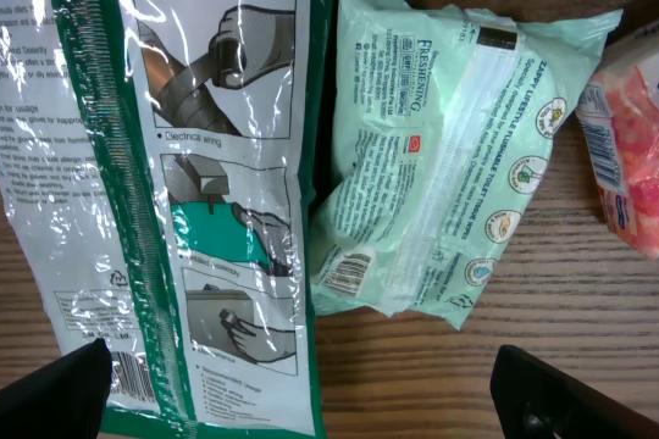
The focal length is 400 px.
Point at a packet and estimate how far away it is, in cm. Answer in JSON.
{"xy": [637, 103], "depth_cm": 11.8}
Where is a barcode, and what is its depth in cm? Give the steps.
Position in the image: (347, 274)
Edge pixels: (335, 266), (363, 277)
Size in pixels = sqrt((363 - 335)**2 + (277 - 266)**2) = 30 px
Real size ~ 1.1 cm
Depth = focal length * real size / size in pixels = 400 * 1.1 / 30 = 14.7 cm
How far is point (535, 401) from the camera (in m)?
0.078
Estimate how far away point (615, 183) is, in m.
0.139
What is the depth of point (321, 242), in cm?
14.8
